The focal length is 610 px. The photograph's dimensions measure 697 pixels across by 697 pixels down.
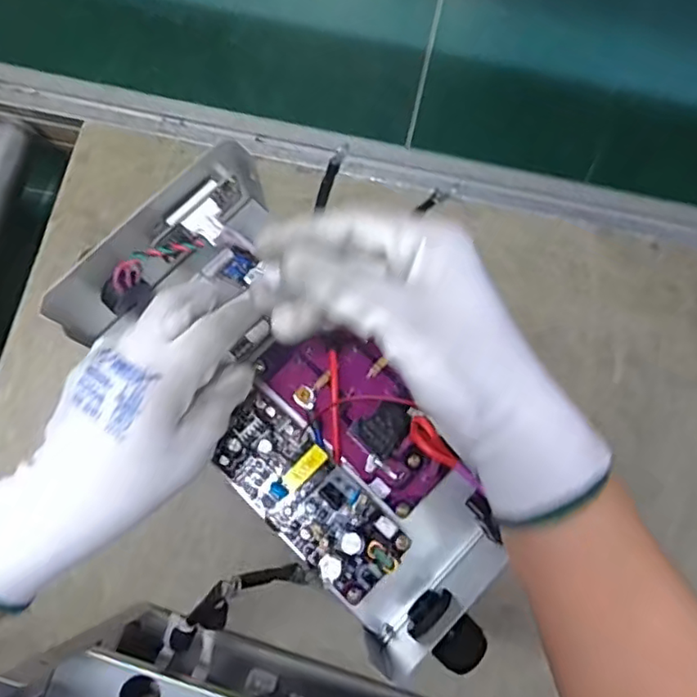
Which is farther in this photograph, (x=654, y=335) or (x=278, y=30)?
(x=278, y=30)

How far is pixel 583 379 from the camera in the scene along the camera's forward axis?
21.61 inches

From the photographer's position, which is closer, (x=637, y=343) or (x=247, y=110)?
(x=637, y=343)

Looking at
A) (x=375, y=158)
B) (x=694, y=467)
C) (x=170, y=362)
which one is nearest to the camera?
(x=170, y=362)

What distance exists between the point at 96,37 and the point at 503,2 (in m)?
0.43

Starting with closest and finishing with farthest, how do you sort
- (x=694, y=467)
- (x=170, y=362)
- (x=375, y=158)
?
1. (x=170, y=362)
2. (x=694, y=467)
3. (x=375, y=158)

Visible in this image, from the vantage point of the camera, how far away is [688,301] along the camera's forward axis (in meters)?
0.57

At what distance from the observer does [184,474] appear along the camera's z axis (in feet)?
0.97

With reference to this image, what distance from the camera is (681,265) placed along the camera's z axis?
57.6cm

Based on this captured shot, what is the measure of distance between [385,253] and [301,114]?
415 millimetres

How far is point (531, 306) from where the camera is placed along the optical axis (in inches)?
22.10

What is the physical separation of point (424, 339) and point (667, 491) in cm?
39.7

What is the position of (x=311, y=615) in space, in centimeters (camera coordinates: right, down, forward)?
(-3.2, 22.7, 51.3)

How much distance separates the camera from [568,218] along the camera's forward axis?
0.58 meters

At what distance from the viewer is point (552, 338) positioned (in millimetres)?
558

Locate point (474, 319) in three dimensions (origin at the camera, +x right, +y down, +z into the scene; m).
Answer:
(0.051, -0.012, 0.246)

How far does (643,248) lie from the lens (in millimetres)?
577

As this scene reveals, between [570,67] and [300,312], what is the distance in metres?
0.51

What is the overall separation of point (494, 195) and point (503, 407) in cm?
39.0

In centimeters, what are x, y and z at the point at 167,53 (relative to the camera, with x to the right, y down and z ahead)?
(-18.7, -30.5, 62.8)

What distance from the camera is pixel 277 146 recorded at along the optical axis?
1.974ft

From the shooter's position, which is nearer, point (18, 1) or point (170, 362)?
point (170, 362)

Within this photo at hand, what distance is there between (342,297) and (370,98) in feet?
1.44
